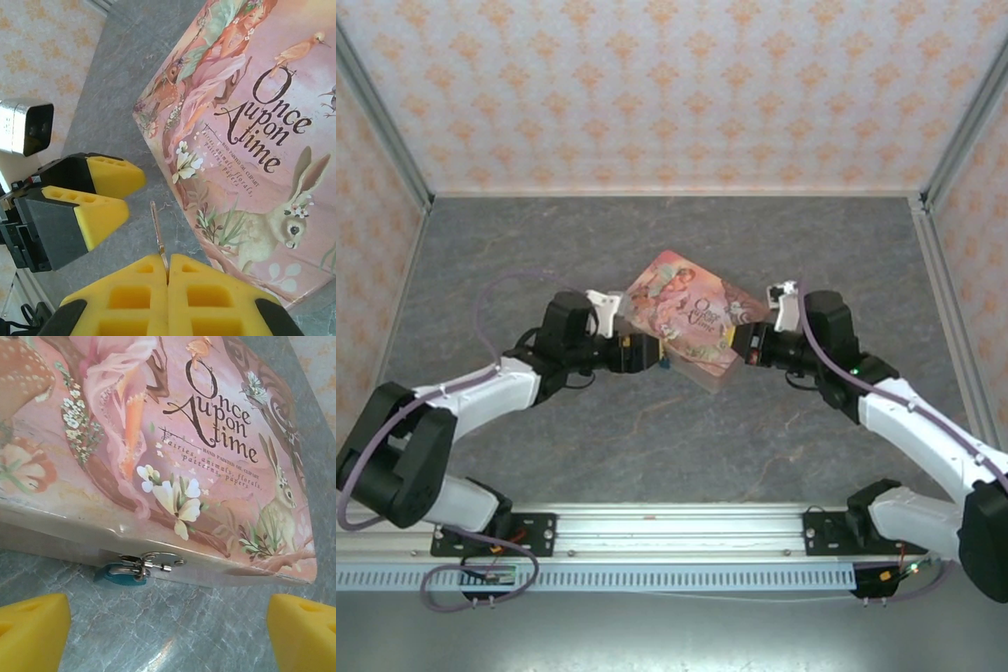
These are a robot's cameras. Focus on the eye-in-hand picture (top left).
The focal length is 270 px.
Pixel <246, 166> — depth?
17.9 cm
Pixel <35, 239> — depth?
20.1 cm
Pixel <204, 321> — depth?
5.9 cm
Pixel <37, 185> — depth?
23.1 cm
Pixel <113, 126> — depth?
52.8 cm
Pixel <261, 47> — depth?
19.6 cm
